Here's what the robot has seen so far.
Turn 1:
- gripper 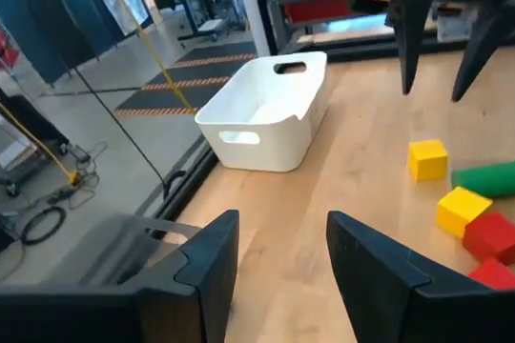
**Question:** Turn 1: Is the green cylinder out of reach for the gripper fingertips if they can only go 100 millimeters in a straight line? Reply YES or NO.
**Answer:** YES

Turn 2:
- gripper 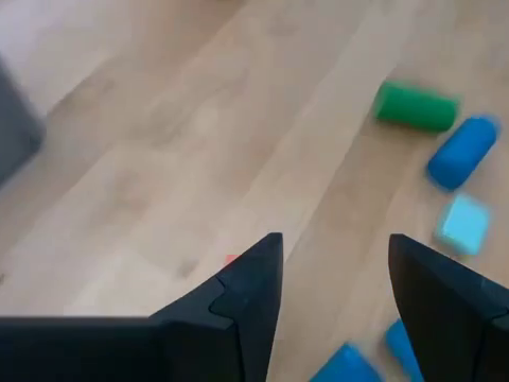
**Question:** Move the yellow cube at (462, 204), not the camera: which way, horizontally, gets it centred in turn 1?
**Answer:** left

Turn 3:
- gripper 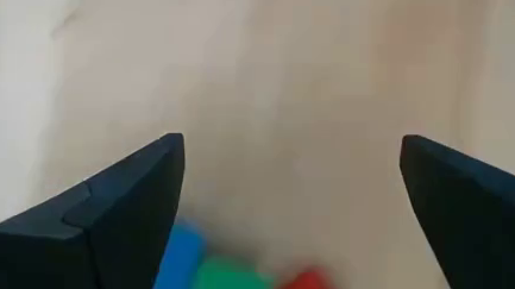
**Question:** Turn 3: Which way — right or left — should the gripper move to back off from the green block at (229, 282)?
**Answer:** right

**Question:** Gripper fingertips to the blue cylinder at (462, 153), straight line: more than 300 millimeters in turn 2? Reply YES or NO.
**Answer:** NO

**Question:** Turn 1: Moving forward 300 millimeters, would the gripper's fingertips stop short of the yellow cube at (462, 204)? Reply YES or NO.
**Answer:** NO

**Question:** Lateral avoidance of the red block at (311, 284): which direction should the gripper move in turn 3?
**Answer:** left

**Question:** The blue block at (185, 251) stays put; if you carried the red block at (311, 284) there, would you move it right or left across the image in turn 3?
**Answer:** left

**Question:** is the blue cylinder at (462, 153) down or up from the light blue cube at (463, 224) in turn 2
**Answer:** up

